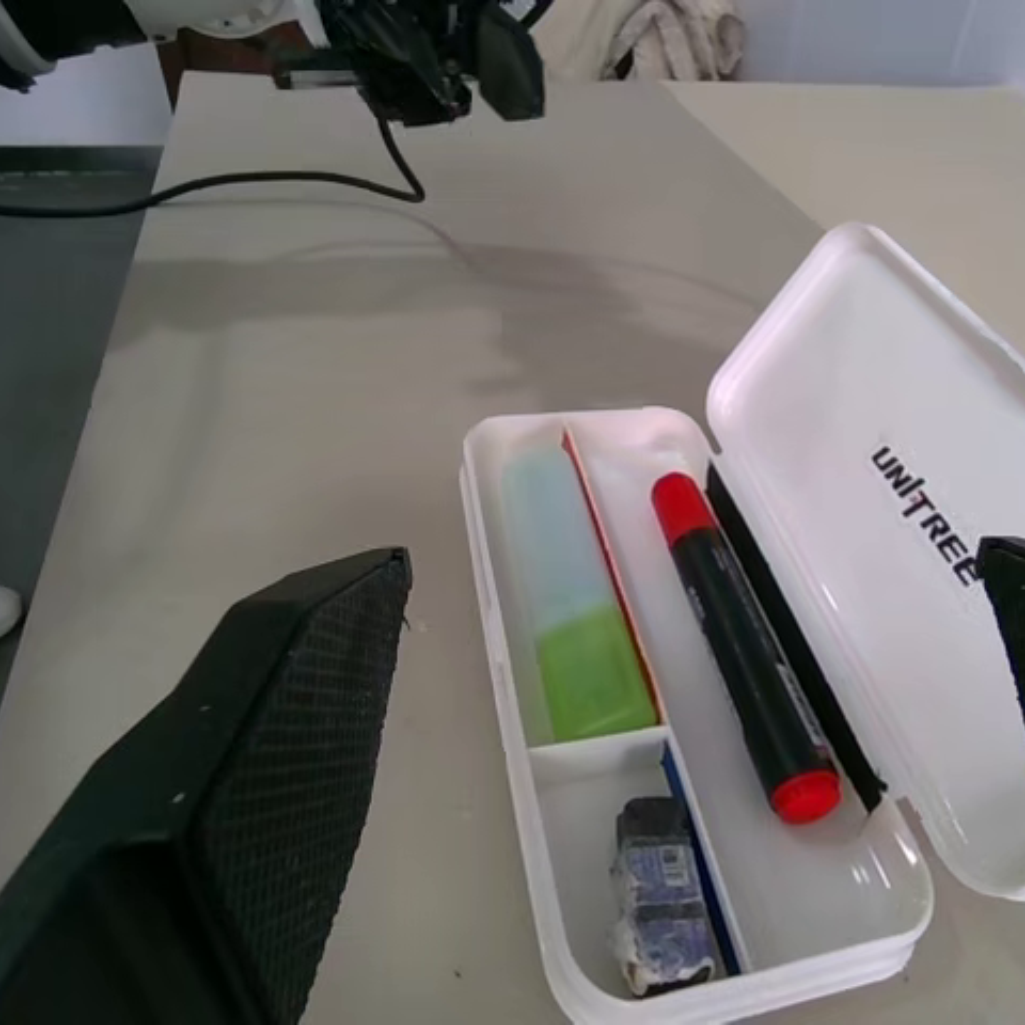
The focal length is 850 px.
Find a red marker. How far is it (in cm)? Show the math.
Pixel: (737, 648)
Edges: (715, 659), (773, 636)
Size in the image = sqrt((773 - 715)**2 + (659 - 636)**2) = 62 px
True size ~ 1.8 cm
Depth = focal length * true size / size in the image = 850 * 1.8 / 62 = 24.7 cm
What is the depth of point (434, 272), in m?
0.429
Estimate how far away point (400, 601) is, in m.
0.099
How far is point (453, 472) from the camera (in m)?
0.317
